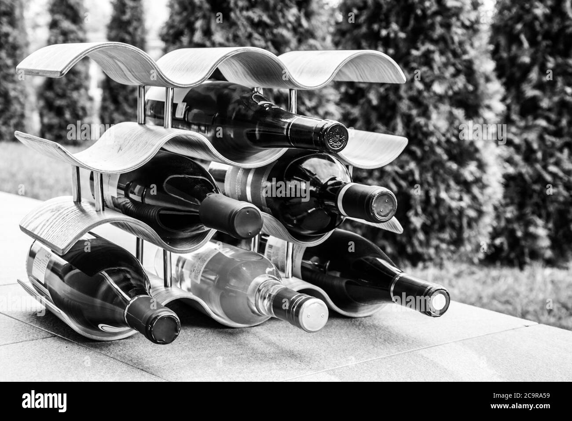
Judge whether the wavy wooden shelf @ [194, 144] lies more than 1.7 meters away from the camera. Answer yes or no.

no

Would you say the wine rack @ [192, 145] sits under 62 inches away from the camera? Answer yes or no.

yes

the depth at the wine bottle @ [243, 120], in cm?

98.0 centimeters

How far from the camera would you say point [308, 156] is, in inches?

39.4 inches

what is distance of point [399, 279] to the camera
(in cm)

98.6 centimeters

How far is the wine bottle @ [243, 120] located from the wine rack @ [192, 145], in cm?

6.0 centimeters

